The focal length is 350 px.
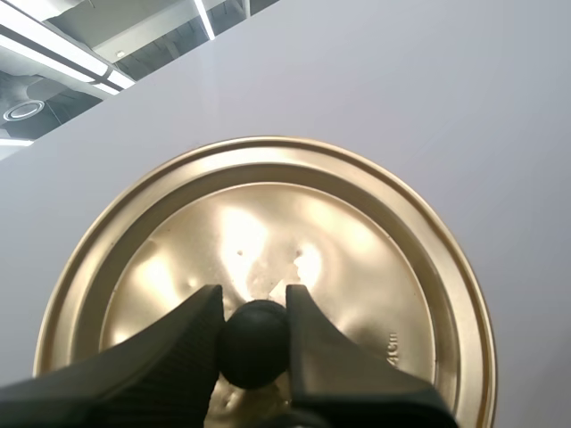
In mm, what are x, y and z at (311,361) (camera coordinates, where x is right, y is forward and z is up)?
(4, 67, -29)

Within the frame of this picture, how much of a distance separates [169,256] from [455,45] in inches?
9.52

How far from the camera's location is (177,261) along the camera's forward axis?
0.151 meters

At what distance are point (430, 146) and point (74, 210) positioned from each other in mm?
235

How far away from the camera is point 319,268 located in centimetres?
14.6

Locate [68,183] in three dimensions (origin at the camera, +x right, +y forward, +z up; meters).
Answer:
(-0.151, 0.232, 0.019)

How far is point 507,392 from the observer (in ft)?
0.564

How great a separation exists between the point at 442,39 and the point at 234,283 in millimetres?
232

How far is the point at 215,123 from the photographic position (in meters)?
0.240

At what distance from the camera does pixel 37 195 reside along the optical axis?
0.231 m

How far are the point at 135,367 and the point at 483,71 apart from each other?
0.270m

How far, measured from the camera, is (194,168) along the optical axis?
152 millimetres

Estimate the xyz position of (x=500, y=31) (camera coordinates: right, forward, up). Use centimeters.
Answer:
(15.2, 24.9, 13.1)

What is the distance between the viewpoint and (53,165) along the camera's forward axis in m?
0.238

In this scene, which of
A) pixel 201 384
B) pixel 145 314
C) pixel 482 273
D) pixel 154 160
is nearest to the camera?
pixel 201 384

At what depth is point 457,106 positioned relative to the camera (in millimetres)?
231

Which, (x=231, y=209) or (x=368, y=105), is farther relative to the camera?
(x=368, y=105)

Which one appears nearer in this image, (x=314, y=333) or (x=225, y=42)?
(x=314, y=333)

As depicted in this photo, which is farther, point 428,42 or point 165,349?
point 428,42

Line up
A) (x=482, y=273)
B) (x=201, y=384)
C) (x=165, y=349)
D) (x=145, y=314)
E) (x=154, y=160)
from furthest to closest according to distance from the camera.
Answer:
(x=154, y=160) > (x=482, y=273) > (x=145, y=314) > (x=201, y=384) > (x=165, y=349)

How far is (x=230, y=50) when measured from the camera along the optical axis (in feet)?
0.855

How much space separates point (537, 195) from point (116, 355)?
23.1 centimetres

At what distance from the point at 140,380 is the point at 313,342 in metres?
0.035
